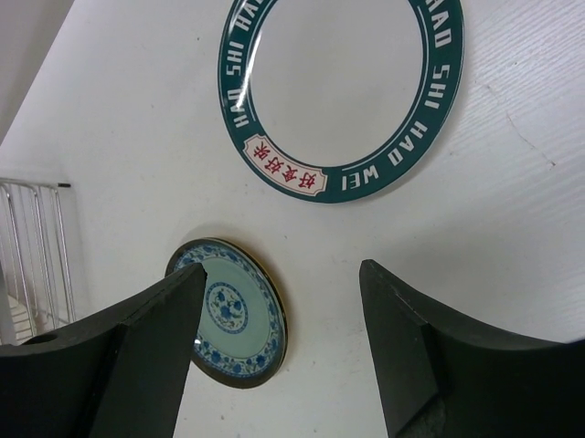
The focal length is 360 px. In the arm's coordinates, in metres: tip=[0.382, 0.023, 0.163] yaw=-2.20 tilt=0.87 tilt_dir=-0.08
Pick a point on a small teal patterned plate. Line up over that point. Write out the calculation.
Small teal patterned plate: pixel (240, 342)
Spot straight below the gripper: (386, 221)
Error right in the picture ≈ -0.139 m
Error up in the picture ≈ -0.128 m
Picture right, in the arm's axes = (cos(yaw), sin(yaw)) = (cos(-2.20), sin(-2.20)) = (-0.589, -0.808)
Picture up, in the arm's axes = (-sin(yaw), cos(yaw)) = (0.808, -0.589)
Move = error right * picture right + error up * picture up = -0.139 * (-0.589, -0.808) + (-0.128) * (0.808, -0.589) = (-0.022, 0.188) m
Goal = tip + move = (0.382, 0.023) + (-0.022, 0.188) = (0.360, 0.211) m
Length of the move = sqrt((-0.022)^2 + 0.188^2) = 0.189 m
Lined up before the move (within 0.02 m)? 0.189 >= 0.02, so no
